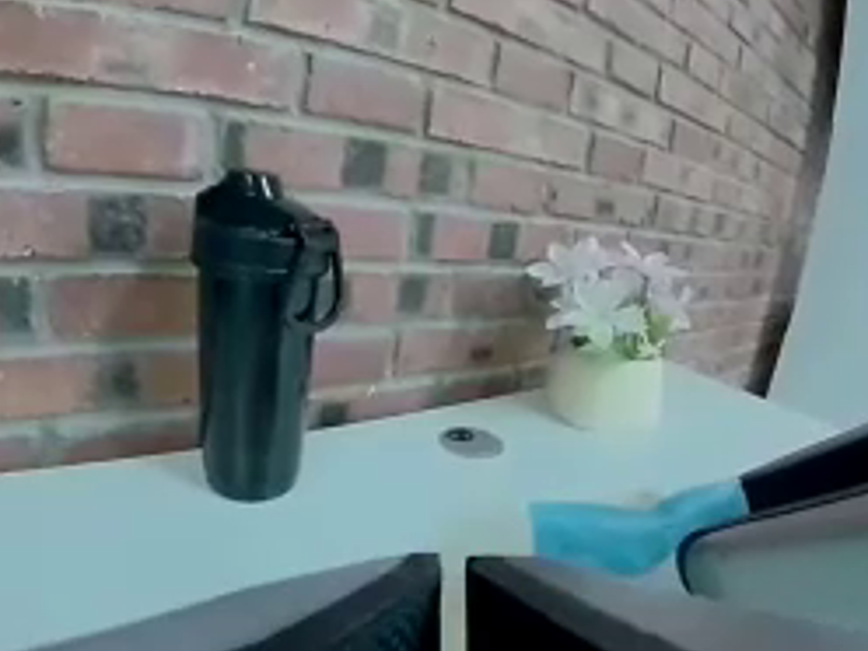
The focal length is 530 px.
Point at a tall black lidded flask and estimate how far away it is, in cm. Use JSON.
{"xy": [253, 337], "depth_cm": 29.8}
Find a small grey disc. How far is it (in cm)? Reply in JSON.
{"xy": [470, 442], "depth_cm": 46.1}
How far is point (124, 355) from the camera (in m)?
0.350
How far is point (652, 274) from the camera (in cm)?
50.9
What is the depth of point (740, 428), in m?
0.568
